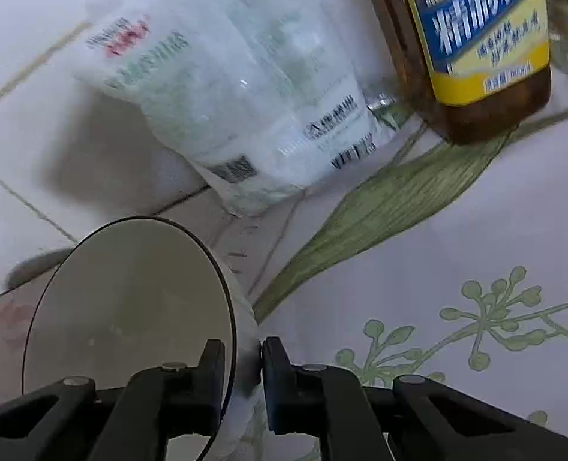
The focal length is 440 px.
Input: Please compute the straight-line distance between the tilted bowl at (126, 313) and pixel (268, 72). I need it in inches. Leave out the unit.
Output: 4.9
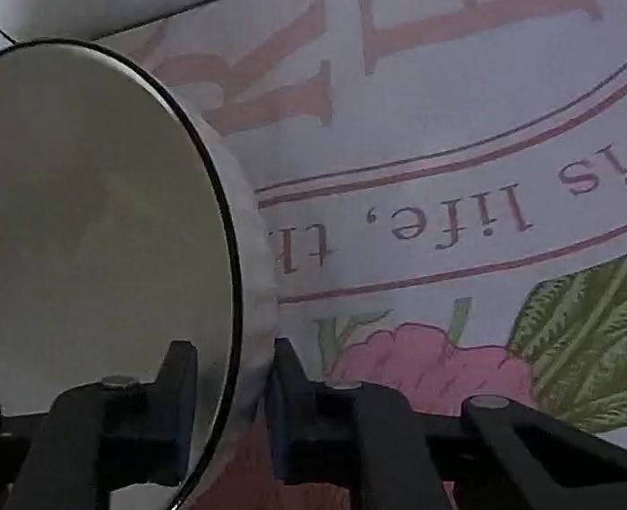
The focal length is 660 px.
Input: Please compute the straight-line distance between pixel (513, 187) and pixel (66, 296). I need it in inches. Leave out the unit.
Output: 4.9
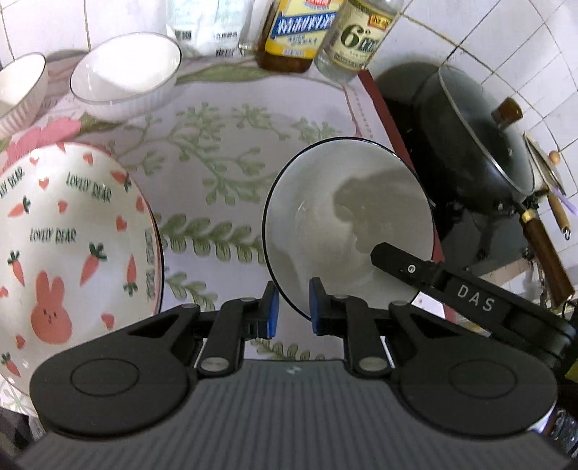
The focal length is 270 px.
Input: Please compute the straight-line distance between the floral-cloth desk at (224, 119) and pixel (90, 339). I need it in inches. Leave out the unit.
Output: 9.9
